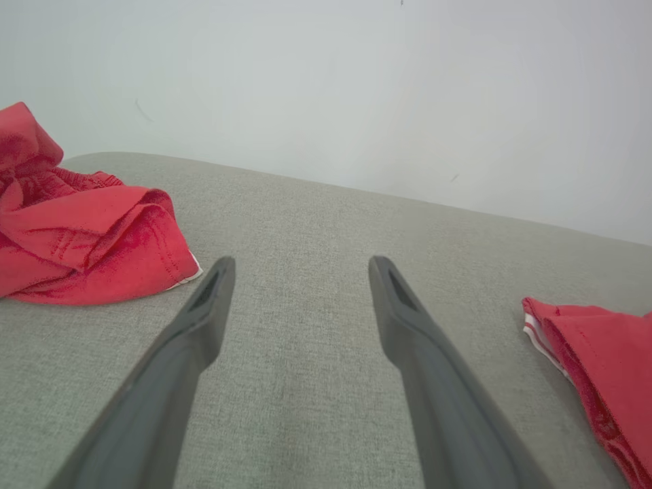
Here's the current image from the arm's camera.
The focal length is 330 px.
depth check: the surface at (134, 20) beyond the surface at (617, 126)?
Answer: no
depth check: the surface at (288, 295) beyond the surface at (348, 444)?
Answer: yes
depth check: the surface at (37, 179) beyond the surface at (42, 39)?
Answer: no
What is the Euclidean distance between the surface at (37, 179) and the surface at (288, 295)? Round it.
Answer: The 3D distance between the surface at (37, 179) and the surface at (288, 295) comes to 21cm.
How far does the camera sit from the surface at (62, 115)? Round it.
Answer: The distance between the lens and the surface at (62, 115) is 55cm.
